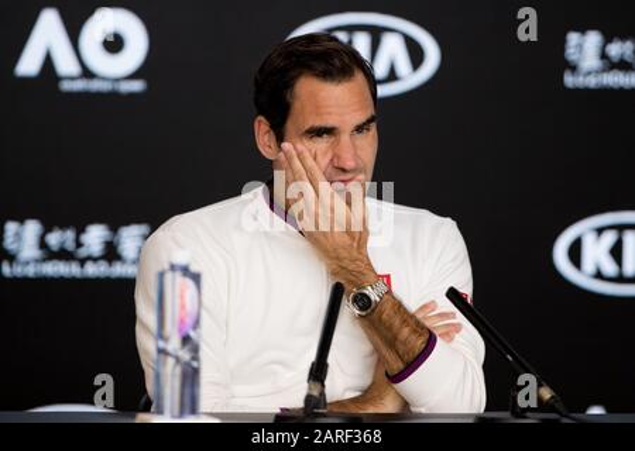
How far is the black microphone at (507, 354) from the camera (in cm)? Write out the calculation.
Edge pixels: (447, 289), (567, 418)
Actual size parallel to the image plane ≈ 31.8 cm
Size in the image = √((567 - 447)² + (418 - 289)²) = 176 px
Focal length ≈ 2390 px
Distance = focal length × actual size / size in the image = 2390 × 31.8 / 176 = 431.8 cm
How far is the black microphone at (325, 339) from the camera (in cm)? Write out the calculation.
Edge pixels: (334, 283), (314, 413)
Actual size parallel to the image plane ≈ 22.6 cm
Size in the image = √((334 - 314)² + (413 - 283)²) = 132 px
Distance = focal length × actual size / size in the image = 2390 × 22.6 / 132 = 409.2 cm
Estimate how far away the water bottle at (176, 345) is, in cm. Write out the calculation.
Edge pixels: (180, 252), (175, 418)
Actual size parallel to the image plane ≈ 26.8 cm
Size in the image = √((180 - 175)² + (418 - 252)²) = 166 px
Distance = focal length × actual size / size in the image = 2390 × 26.8 / 166 = 385.9 cm
